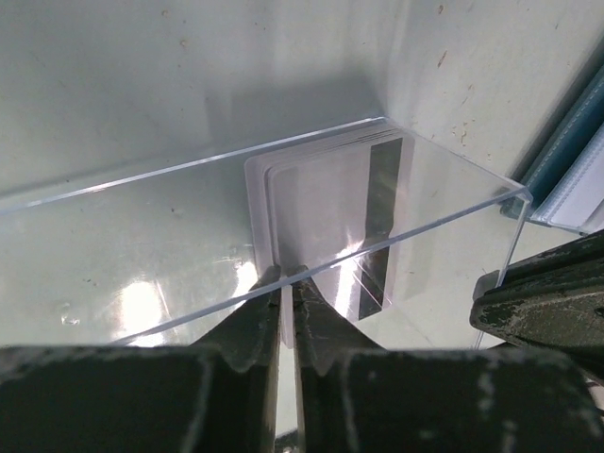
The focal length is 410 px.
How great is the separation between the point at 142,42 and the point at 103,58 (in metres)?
0.01

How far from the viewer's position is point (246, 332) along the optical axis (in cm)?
8.8

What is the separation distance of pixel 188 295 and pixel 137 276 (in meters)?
0.02

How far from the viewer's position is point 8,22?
0.293ft

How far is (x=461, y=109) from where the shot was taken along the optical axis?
0.17 m

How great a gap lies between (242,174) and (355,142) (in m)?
0.04

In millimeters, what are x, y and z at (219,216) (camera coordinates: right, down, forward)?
(-29, -3, 142)

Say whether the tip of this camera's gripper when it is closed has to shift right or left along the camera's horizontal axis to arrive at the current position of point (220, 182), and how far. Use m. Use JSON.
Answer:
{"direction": "left", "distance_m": 0.022}

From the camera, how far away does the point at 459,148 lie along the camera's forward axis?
18.0 centimetres

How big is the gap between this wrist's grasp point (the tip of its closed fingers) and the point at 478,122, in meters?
0.11

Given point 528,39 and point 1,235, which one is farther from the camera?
point 528,39

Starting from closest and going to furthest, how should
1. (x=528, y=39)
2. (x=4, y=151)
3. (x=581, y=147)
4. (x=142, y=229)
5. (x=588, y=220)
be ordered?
1. (x=4, y=151)
2. (x=142, y=229)
3. (x=528, y=39)
4. (x=581, y=147)
5. (x=588, y=220)

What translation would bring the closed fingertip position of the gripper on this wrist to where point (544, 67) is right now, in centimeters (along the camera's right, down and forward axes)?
(11.0, -8.8, 2.8)

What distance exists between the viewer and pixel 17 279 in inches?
4.77

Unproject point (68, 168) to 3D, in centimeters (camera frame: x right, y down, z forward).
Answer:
(-6.5, -1.6, 11.1)

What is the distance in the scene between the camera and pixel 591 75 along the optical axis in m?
0.19

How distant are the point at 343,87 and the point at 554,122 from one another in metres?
0.13

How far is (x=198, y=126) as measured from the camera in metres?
0.12

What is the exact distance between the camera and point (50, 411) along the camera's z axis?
0.101 feet

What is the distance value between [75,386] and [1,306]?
11.9 cm

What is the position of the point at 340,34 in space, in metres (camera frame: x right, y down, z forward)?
(0.012, -0.060, 0.127)

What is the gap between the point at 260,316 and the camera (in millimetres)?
98

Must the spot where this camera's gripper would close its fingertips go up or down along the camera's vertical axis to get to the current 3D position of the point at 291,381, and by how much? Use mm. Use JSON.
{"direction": "down", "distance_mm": 65}

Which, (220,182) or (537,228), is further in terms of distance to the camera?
(537,228)

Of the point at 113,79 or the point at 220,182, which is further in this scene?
the point at 220,182

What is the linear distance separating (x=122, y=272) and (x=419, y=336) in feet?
0.60

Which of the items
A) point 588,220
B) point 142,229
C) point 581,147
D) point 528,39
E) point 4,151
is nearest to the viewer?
point 4,151
